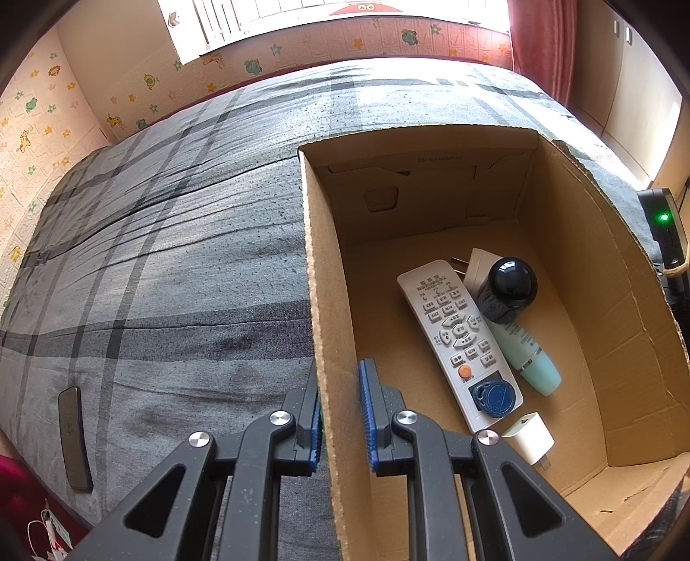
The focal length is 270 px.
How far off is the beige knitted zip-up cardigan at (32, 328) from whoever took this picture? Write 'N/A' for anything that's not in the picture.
N/A
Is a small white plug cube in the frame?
yes
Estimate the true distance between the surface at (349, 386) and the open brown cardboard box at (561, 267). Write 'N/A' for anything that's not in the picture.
~22.5 centimeters
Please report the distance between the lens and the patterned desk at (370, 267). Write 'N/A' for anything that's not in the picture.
N/A
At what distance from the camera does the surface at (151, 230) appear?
~34.1 centimeters
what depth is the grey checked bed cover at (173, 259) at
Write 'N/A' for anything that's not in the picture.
~29.6 centimeters
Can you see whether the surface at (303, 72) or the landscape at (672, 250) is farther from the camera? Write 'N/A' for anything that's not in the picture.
N/A
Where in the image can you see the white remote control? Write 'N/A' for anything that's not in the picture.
(453, 336)
